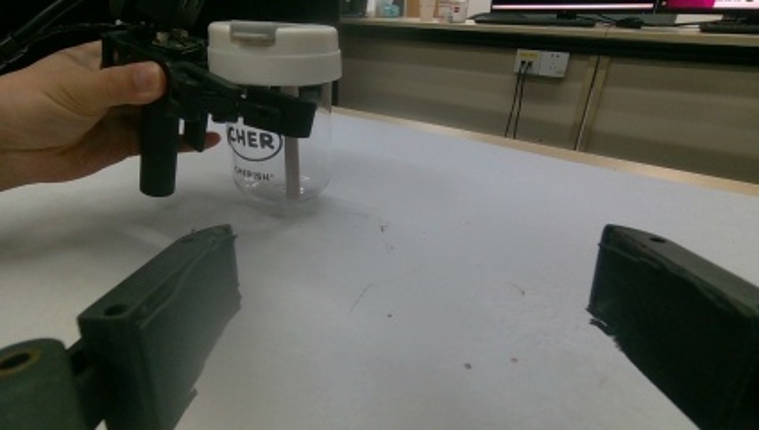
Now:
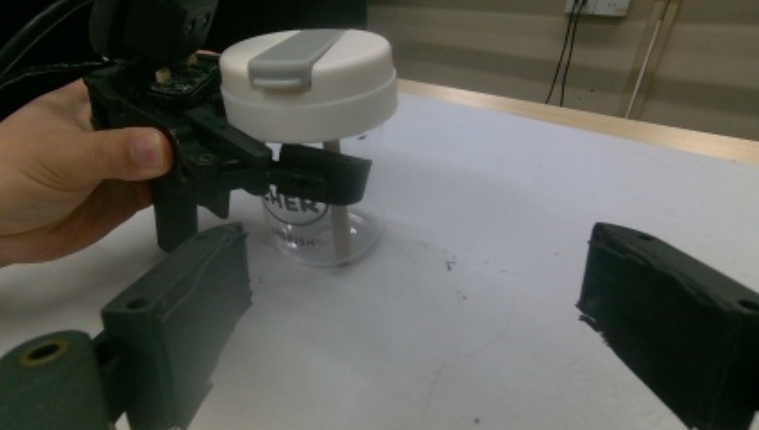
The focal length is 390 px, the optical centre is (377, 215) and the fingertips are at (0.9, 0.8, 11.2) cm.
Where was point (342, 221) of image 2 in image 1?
[294, 161]
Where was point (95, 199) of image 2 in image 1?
[98, 134]
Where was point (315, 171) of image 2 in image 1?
[274, 105]
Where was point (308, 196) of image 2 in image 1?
[266, 125]
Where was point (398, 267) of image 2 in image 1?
[341, 230]
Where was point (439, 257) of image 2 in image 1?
[375, 222]
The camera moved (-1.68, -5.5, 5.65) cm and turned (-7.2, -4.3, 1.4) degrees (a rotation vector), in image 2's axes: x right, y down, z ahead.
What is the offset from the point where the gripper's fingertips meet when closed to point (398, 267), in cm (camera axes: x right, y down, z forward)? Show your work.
Same point in image 1: (341, 230)
Lens distortion: small
With the camera's turn undone = (341, 230) rotated by (7.2, 4.3, -1.4) degrees = (370, 181)
Parallax in y = 181 - 267 = -86 px
Pixels from centre = 181 - 215 = -34 px
Depth = (focal length * move down - pixels from centre * move ahead) / parallax = (390 * (-5.5) - (-34) * 5.65) / (-86) = (-2145 - (-192.1)) / (-86) = -1952.9 / (-86) = 22.7 cm
Right of the camera = (x - centre x) * depth / focal length = (398 - 377) * 22.7 / 390 = 1.2 cm
Down from the camera = (y - centre y) * depth / focal length = (267 - 215) * 22.7 / 390 = 3.0 cm
Offset = (right, down, depth) - fingertips = (1.2, 3.0, 22.7) - (0.9, 0.8, 11.2) = (0.3, 2.2, 11.5) cm
Between the fingers? no
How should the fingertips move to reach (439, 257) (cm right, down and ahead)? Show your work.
Same point in image 1: (375, 222)
Lens distortion: small
With the camera's turn undone = (375, 222) rotated by (7.2, 4.3, -1.4) degrees = (404, 172)
Parallax in y = 172 - 257 = -85 px
Pixels from centre = 172 - 215 = -43 px
Depth = (focal length * move down - pixels from centre * move ahead) / parallax = (390 * (-5.5) - (-43) * 5.65) / (-85) = (-2145 - (-242.95)) / (-85) = -1902.05 / (-85) = 22.4 cm
Right of the camera = (x - centre x) * depth / focal length = (439 - 377) * 22.4 / 390 = 3.6 cm
Down from the camera = (y - centre y) * depth / focal length = (257 - 215) * 22.4 / 390 = 2.4 cm
Offset = (right, down, depth) - fingertips = (3.6, 2.4, 22.4) - (0.9, 0.8, 11.2) = (2.7, 1.6, 11.2) cm
Between the fingers? no
